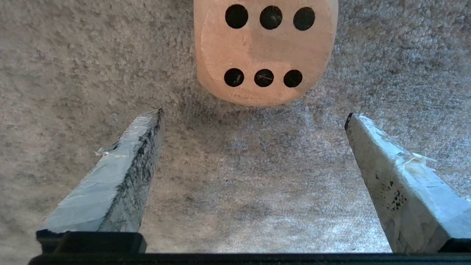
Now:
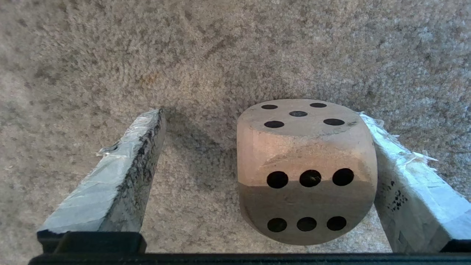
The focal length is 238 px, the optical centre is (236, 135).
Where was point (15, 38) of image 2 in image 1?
out of view
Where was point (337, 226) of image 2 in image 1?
[293, 82]
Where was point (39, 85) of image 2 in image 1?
out of view
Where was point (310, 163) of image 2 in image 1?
[273, 1]
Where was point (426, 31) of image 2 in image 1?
out of view
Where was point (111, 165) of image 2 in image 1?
on the gripper
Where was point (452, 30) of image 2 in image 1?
out of view
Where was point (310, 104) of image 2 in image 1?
out of view
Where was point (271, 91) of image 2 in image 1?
out of view
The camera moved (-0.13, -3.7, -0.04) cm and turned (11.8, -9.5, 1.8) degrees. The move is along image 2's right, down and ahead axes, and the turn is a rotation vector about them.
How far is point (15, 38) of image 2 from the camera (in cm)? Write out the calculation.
In image 1: out of view, so can't triangulate
Depth by eye ≈ 12.5 cm
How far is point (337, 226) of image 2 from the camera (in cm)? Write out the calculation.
In image 1: (293, 82)
Lens distortion: small
Without the rotation = (293, 82) rotated by (-11.8, 9.5, -1.8) degrees = (334, 128)
Shift in y = 128 - 226 = -98 px
Pixels from centre = 128 - 135 = -7 px
Depth = (focal length · move down - pixels from centre · move ahead) / shift = (238 · (-3.7) - (-7) · (-0.04)) / (-98) = (-880.6 - 0.28) / (-98) = -880.88 / (-98) = 9.0 cm
